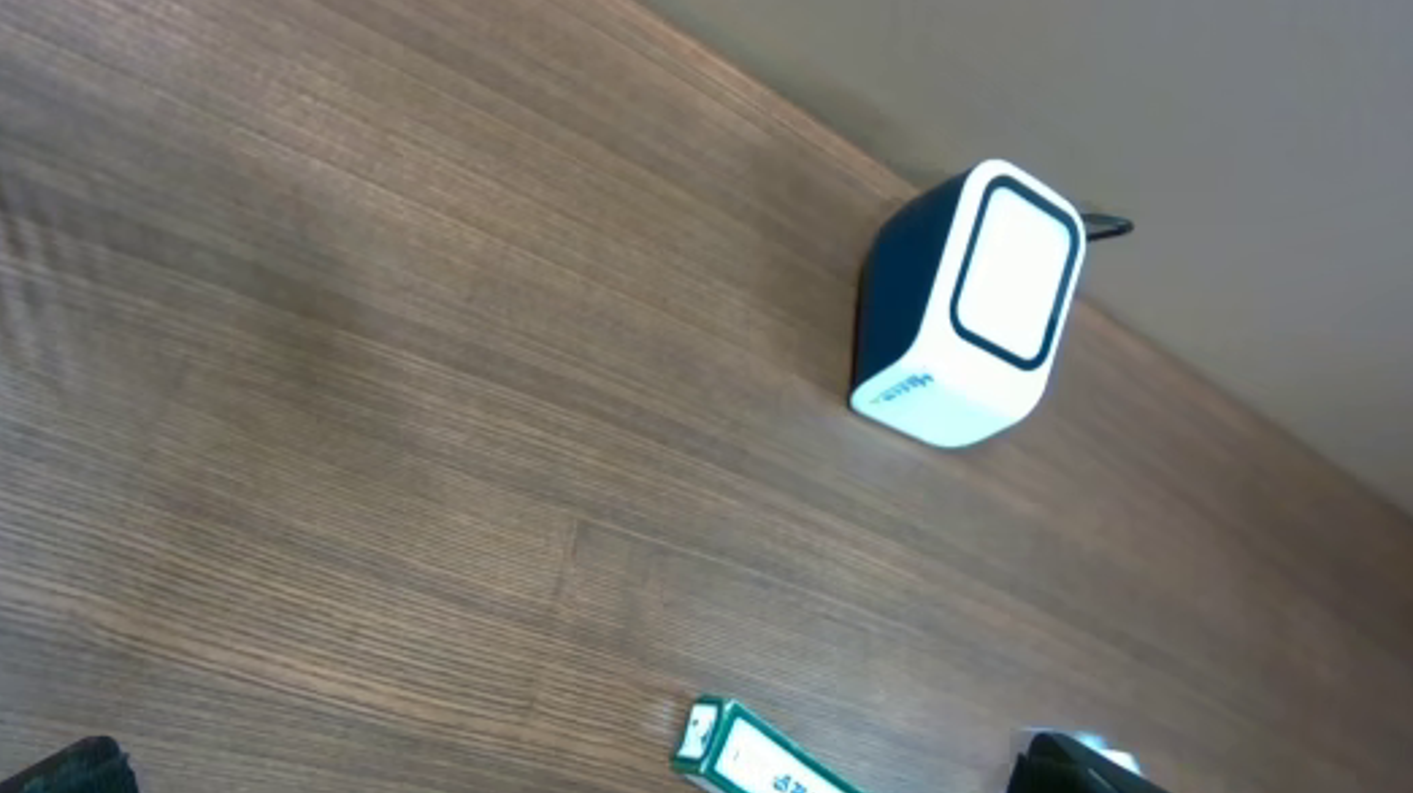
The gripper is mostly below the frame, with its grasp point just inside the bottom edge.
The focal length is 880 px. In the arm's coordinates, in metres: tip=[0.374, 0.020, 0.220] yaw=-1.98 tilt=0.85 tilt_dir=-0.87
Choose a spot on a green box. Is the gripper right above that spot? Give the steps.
Green box: at (734, 756)
Where the gripper would land: (261, 741)
Gap right in the image: about 0.186 m
Gap up in the image: about -0.007 m
Image right, in the arm's axes = (cos(yaw), sin(yaw)) = (cos(-1.98), sin(-1.98)) = (-0.398, -0.917)
Image up, in the arm's axes = (-sin(yaw), cos(yaw)) = (0.917, -0.398)
Move = gap right * image right + gap up * image up = 0.186 * (-0.398, -0.917) + (-0.007) * (0.917, -0.398) = (-0.080, -0.168) m
New position = tip + move = (0.374, 0.020) + (-0.080, -0.168) = (0.294, -0.148) m
Length of the move = sqrt((-0.080)^2 + (-0.168)^2) = 0.186 m
Lined up (within 0.02 m)? 0.186 >= 0.02, so no
